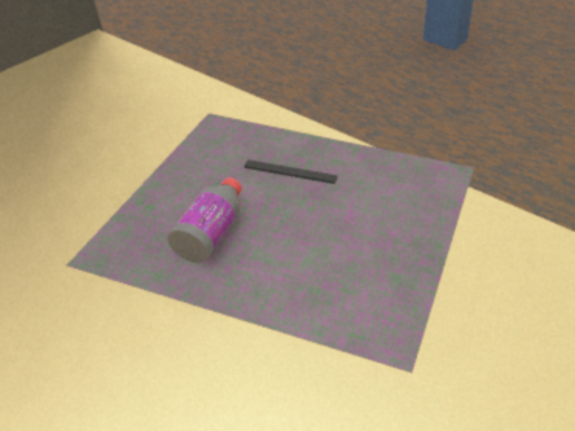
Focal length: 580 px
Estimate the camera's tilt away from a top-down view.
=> 47°
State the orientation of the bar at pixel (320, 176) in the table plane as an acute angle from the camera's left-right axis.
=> 20°
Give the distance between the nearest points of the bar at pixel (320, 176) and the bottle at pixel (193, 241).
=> 8 centimetres
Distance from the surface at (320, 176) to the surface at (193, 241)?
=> 25 centimetres
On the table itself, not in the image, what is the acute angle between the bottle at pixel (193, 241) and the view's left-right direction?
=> 67°
